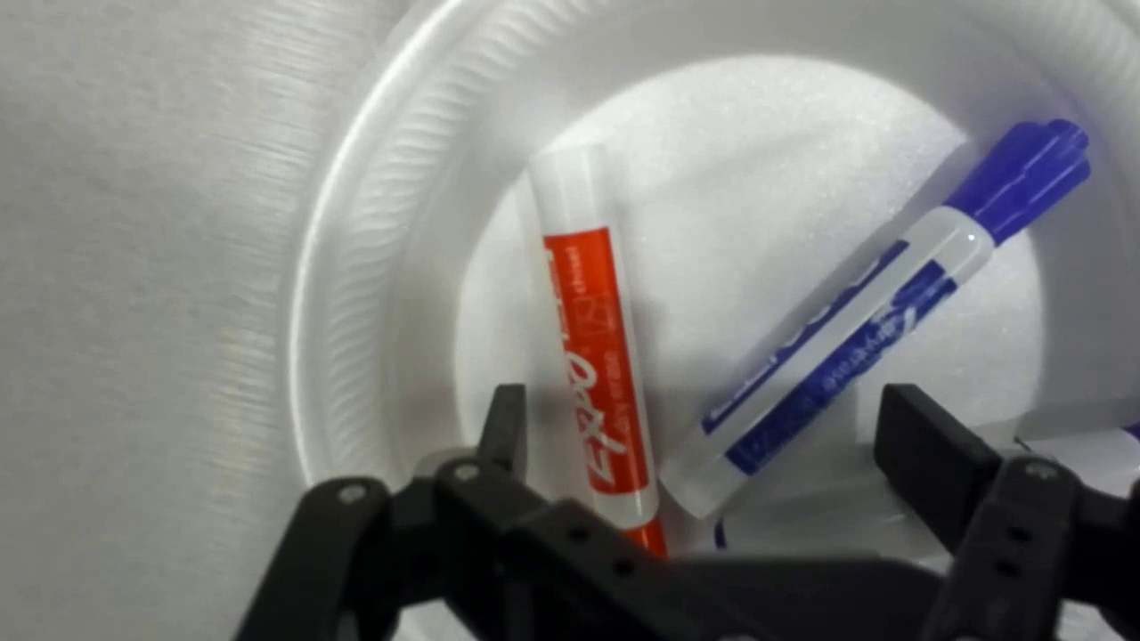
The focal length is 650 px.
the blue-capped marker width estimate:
0.6 inches
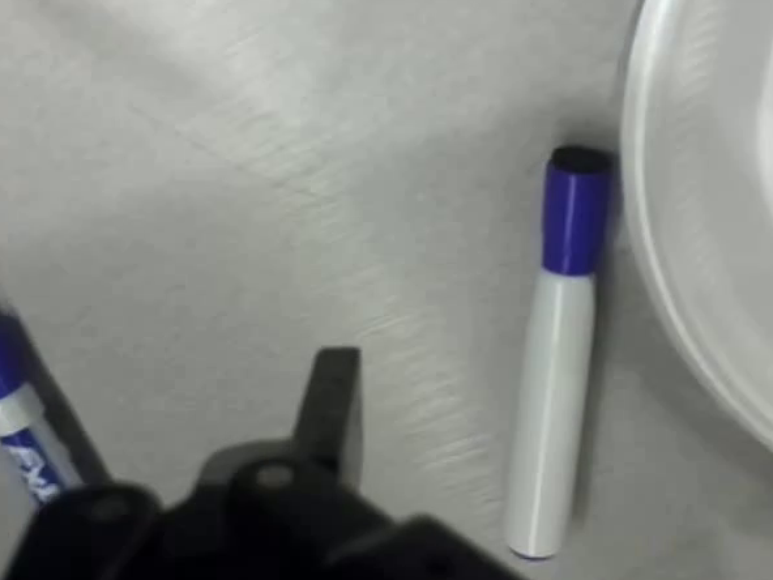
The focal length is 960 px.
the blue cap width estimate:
0.7 inches
